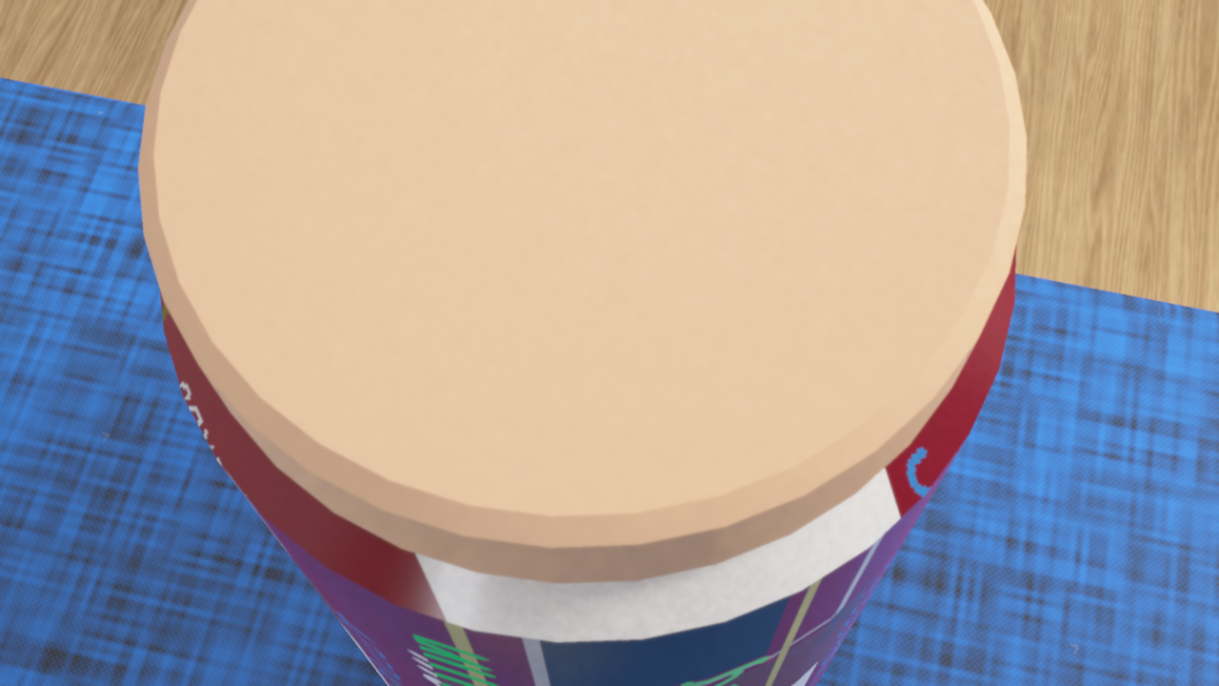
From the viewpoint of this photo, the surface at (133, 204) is 0.302 m away.
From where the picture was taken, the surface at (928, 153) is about 0.128 m away.
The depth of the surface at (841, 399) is 0.118 m.
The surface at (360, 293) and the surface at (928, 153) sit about 0.052 m from each other.
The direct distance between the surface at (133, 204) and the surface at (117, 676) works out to 0.100 m.
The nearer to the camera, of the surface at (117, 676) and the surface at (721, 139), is the surface at (721, 139).
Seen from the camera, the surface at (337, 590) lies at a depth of 0.144 m.
